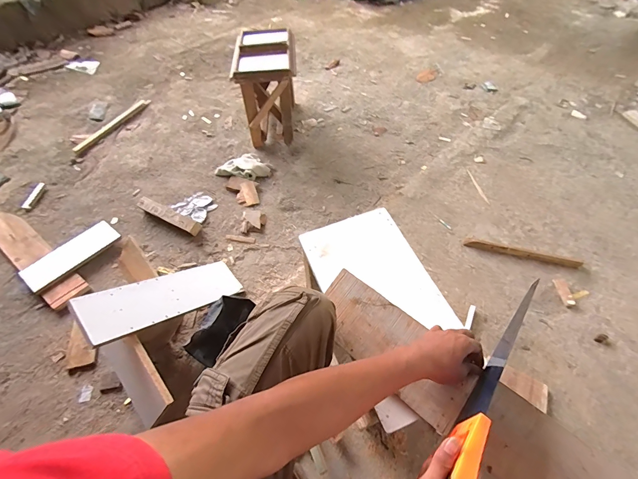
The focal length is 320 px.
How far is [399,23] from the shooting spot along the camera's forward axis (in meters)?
1.996

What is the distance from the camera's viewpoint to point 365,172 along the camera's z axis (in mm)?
1245

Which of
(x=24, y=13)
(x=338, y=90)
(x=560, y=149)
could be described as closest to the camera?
(x=560, y=149)

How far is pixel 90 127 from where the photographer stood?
4.661ft

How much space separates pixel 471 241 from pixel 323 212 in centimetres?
49.9

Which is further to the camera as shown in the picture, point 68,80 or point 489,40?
point 489,40

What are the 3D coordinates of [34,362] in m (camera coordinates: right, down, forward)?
(-0.737, 0.319, 0.834)

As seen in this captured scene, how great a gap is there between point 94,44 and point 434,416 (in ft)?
7.830

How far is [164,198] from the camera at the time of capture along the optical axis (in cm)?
118.4

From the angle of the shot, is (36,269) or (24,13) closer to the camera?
(36,269)

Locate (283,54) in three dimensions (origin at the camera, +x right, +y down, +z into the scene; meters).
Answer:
(-0.127, -0.668, 1.164)

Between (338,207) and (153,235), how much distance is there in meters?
0.643

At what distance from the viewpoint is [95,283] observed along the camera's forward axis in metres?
0.966

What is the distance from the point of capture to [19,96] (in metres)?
1.527

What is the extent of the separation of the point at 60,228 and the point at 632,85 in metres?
2.540

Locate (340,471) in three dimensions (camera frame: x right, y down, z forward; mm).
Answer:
(46, 496, 687)

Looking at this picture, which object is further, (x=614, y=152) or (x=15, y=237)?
(x=614, y=152)

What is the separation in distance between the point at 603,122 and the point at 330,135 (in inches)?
46.83

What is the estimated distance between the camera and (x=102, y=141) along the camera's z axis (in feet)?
4.461

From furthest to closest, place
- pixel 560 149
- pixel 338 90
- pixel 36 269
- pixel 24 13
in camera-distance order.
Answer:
1. pixel 24 13
2. pixel 338 90
3. pixel 560 149
4. pixel 36 269

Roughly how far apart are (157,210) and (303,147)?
60.6 centimetres

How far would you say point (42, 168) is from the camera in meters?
1.263

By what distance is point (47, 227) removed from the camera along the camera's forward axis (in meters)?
1.099
